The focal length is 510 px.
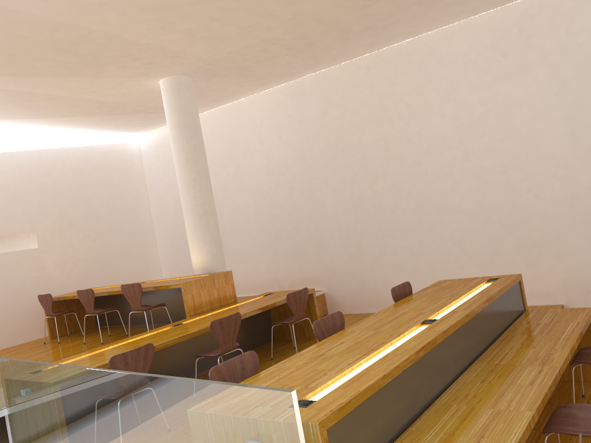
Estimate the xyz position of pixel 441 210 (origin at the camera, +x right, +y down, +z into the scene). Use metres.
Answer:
(1.81, -0.14, 6.35)

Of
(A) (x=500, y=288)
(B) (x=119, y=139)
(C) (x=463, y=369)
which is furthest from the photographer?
(B) (x=119, y=139)

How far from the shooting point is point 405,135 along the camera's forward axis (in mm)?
6531

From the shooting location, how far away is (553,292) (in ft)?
18.6

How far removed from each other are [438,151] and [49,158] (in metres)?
6.15

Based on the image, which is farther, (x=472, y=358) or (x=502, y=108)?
(x=502, y=108)

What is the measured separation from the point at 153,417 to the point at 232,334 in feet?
6.67

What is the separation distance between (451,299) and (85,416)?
2659mm

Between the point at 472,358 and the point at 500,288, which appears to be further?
the point at 500,288

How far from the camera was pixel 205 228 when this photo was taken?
6528mm

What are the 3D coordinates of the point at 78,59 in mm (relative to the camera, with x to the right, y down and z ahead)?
(-2384, -1781, 5629)

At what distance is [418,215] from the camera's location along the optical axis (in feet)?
21.4

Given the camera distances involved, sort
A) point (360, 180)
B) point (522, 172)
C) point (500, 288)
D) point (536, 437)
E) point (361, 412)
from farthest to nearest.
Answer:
point (360, 180)
point (522, 172)
point (500, 288)
point (536, 437)
point (361, 412)

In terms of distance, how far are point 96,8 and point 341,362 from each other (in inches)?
151

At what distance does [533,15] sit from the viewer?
5514 mm

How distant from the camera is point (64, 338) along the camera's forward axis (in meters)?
7.31

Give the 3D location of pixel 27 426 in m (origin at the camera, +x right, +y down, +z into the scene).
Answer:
(-1.96, 1.50, 3.73)

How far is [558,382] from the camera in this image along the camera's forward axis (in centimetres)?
428

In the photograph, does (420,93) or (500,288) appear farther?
(420,93)

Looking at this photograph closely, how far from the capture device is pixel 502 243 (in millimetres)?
5949

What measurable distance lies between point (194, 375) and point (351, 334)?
2.66 m

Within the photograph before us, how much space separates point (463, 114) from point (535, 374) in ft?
12.6

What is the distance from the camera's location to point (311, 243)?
299 inches
